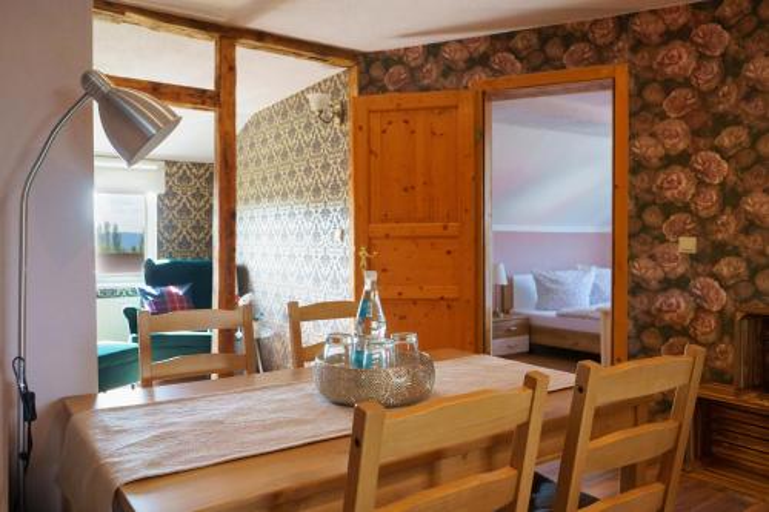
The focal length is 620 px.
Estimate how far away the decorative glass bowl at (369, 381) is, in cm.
161.7
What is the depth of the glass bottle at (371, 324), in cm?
193.7
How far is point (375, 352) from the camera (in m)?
1.677
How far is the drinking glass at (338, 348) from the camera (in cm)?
182.1
